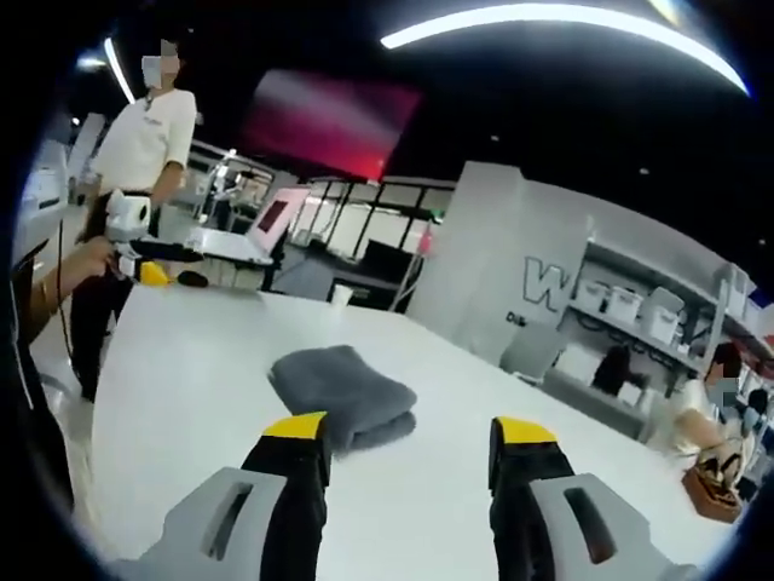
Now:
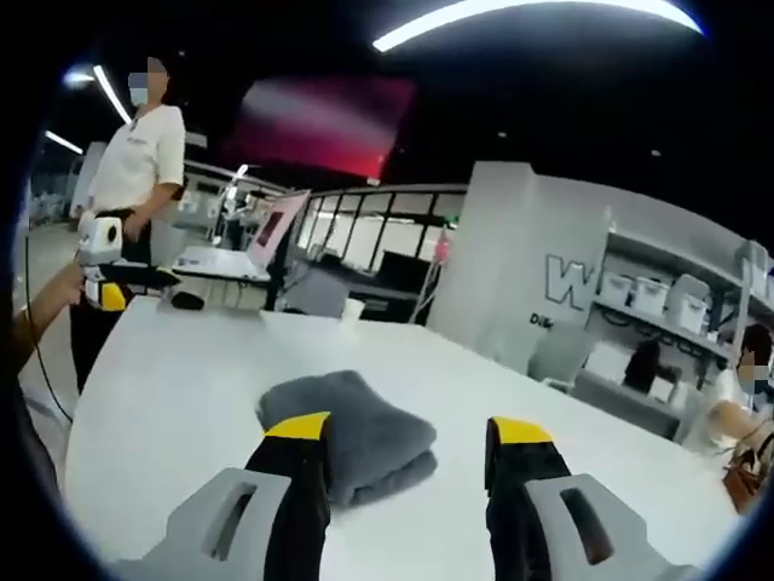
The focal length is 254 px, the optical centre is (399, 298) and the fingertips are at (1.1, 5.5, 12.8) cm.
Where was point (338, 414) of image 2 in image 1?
[339, 378]
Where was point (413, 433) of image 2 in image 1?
[398, 396]
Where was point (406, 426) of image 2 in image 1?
[393, 390]
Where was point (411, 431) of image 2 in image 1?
[397, 394]
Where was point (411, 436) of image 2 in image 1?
[396, 398]
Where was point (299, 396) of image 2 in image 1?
[306, 364]
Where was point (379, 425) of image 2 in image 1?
[372, 388]
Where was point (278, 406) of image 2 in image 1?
[289, 371]
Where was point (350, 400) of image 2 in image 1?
[348, 368]
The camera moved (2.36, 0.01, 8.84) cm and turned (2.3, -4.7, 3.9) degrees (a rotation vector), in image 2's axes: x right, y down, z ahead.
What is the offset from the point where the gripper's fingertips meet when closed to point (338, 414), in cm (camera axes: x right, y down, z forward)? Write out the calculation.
In image 1: (339, 378)
Lens distortion: too large to triangulate
Estimated depth ≈ 29.4 cm
Right of the camera ≈ -7.9 cm
Down from the camera ≈ 14.8 cm
Offset = (right, down, depth) - fingertips = (-7.9, 14.8, 29.4) - (1.1, 5.5, 12.8) = (-9.0, 9.3, 16.6) cm
Between the fingers? no
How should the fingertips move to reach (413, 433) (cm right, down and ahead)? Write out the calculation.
In image 1: (398, 396)
Lens distortion: too large to triangulate
Estimated depth ≈ 29.5 cm
Right of the camera ≈ 1.7 cm
Down from the camera ≈ 17.5 cm
Offset = (right, down, depth) - fingertips = (1.7, 17.5, 29.5) - (1.1, 5.5, 12.8) = (0.6, 12.0, 16.7) cm
Between the fingers? no
